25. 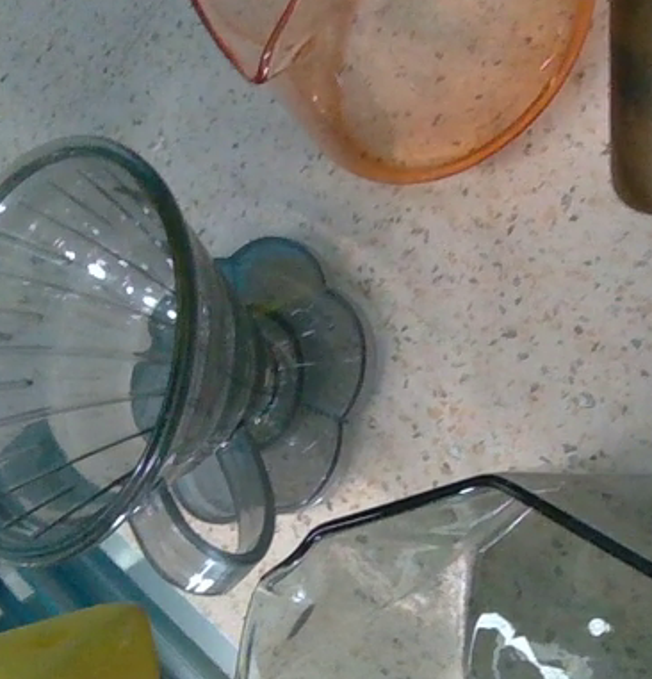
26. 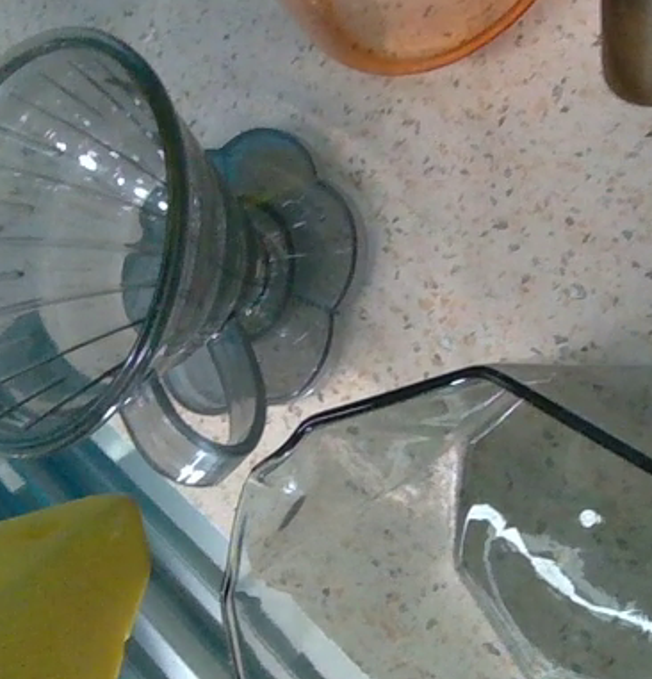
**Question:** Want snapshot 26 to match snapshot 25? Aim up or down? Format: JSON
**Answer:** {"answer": "up"}

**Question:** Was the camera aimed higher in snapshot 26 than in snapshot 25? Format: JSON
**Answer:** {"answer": "no"}

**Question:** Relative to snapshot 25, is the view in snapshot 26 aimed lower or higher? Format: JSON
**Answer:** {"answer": "lower"}

